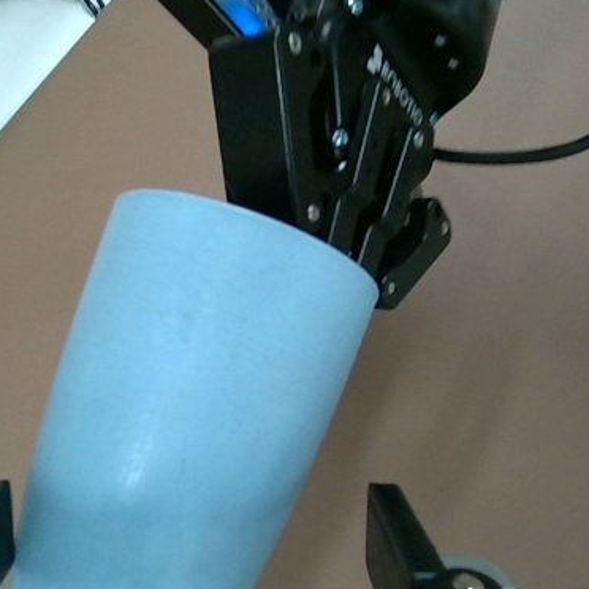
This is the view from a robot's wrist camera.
State the lateral offset of the cup at <193, 425> with respect to the gripper tips. I need it in inches. Leave out the unit. Count right as positive.
0.1
Tell me the distance between the camera and the cup at <193, 425>. I need it in inches. Leave out the unit.
5.4
